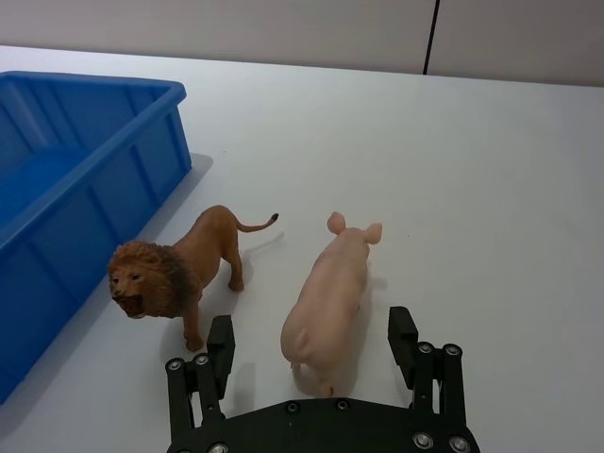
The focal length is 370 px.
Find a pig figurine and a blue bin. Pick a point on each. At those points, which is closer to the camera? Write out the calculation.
Pig figurine: at (331, 284), depth ~ 17.8 cm
Blue bin: at (66, 160), depth ~ 33.9 cm
Compare the depths: 17.8 < 33.9
Closer: pig figurine
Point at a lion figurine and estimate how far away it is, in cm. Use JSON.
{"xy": [180, 270], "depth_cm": 16.9}
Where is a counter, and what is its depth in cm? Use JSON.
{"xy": [501, 170], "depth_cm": 31.1}
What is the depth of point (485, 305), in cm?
21.8
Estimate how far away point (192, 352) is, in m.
0.20
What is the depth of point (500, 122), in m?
0.36
